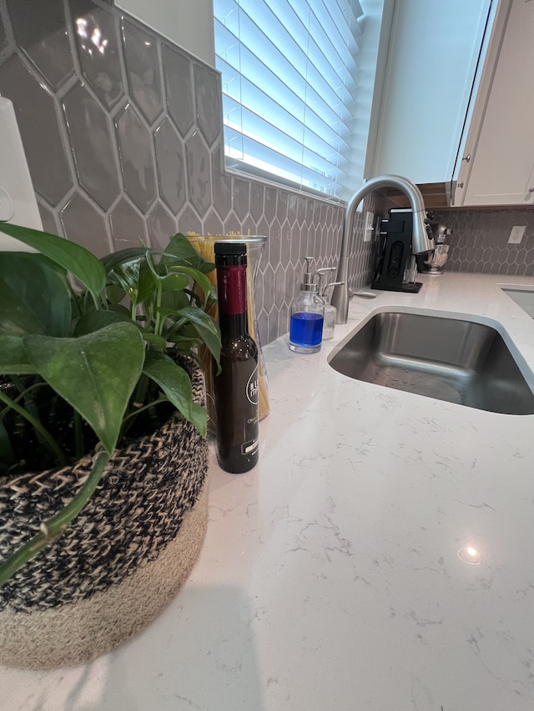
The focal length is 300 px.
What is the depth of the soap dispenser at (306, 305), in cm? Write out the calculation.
Opposite edges: (310, 257), (304, 353)
True size ≈ 25.2 cm
Apparent size = √((310 − 304)² + (353 − 257)²) = 96 px
Distance = focal length × true size / apparent size = 300 × 25.2 / 96 = 78.8 cm
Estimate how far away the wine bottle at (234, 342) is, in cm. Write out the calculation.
Opposite edges: (236, 242), (236, 473)
True size ≈ 26.7 cm
Apparent size = 473 − 242 = 231 px
Distance = focal length × true size / apparent size = 300 × 26.7 / 231 = 34.7 cm
